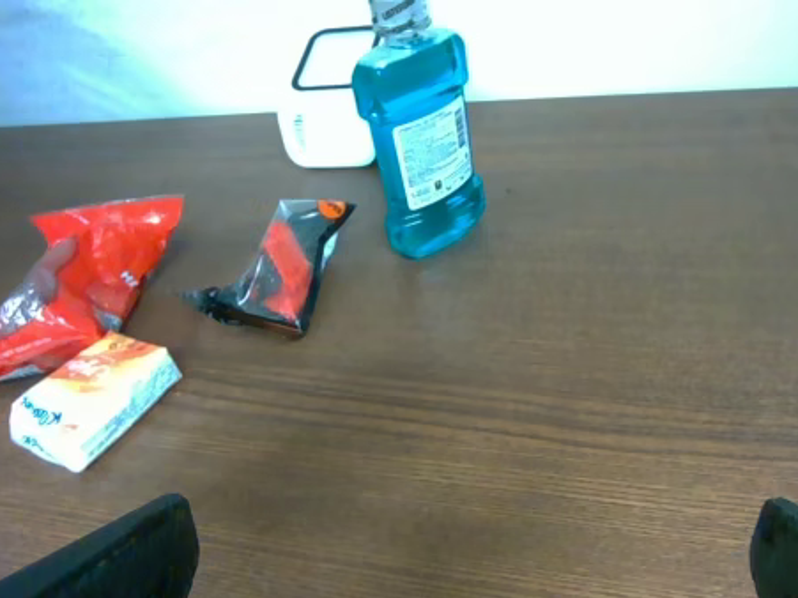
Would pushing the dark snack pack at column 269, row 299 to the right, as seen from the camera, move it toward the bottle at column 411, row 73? yes
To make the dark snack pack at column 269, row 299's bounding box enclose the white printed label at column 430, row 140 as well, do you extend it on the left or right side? right
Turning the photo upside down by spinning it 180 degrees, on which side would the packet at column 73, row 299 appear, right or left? right
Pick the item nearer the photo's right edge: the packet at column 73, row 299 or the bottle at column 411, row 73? the bottle
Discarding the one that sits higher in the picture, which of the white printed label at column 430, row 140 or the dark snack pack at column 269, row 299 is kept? the dark snack pack
